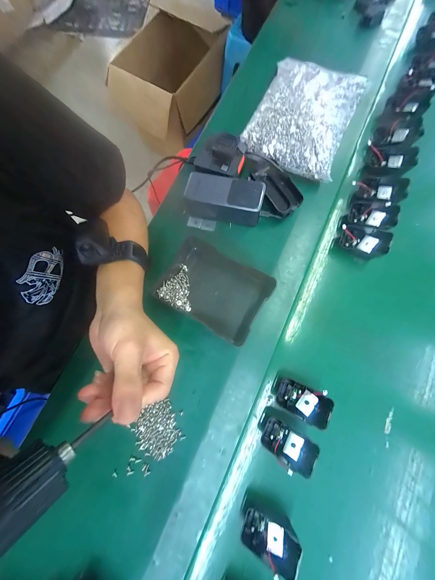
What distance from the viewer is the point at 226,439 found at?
281 millimetres

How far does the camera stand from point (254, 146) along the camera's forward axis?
1.135 ft

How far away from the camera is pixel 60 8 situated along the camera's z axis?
4.338 ft

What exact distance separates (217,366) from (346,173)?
44.1cm

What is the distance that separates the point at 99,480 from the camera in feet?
0.932

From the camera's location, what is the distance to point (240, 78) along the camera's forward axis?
94.7 centimetres

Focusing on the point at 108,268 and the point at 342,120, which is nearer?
the point at 108,268

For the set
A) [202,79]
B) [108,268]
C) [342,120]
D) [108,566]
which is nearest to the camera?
[108,268]

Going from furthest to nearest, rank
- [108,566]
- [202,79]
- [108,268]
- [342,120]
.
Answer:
1. [202,79]
2. [342,120]
3. [108,566]
4. [108,268]

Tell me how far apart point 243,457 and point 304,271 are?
307mm

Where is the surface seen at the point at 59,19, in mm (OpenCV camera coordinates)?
(-1103, -1890, 1348)

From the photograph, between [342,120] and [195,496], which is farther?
[342,120]

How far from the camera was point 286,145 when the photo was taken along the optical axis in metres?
0.331

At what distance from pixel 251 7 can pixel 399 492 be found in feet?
4.792

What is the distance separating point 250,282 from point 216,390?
180mm

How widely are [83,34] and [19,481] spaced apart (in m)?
2.495

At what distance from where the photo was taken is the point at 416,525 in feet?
0.854

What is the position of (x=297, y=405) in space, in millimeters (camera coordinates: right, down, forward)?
(116, 167, 279)

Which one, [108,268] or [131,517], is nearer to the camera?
[108,268]

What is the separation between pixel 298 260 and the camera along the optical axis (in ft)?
1.107

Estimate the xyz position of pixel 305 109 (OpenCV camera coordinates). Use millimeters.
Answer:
(148, -304, 325)

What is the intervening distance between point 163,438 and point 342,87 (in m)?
0.670

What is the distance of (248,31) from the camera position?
80.9 cm
